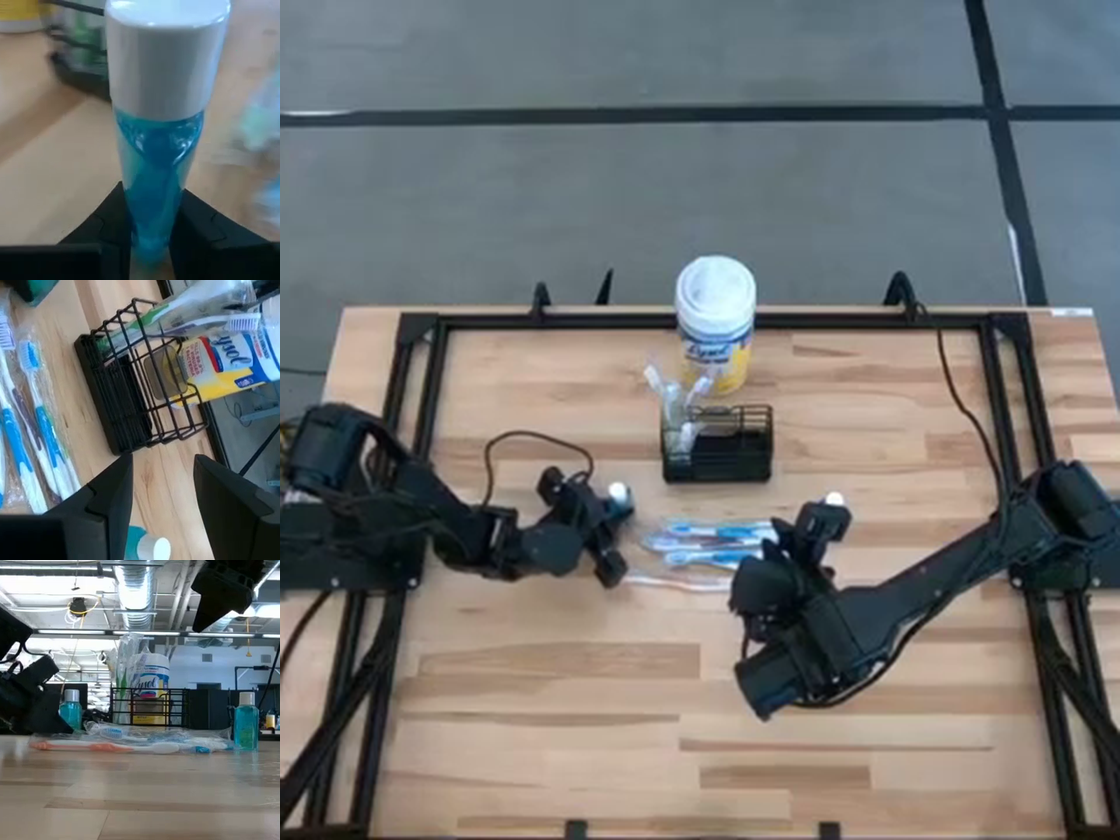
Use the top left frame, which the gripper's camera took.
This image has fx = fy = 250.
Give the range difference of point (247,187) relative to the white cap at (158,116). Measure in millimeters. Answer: 74
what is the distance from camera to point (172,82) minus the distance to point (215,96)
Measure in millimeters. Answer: -129
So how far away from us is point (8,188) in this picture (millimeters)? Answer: 118
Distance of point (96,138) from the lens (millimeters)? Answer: 144
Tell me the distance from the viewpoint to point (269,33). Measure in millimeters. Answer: 243
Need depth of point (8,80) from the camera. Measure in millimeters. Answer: 182
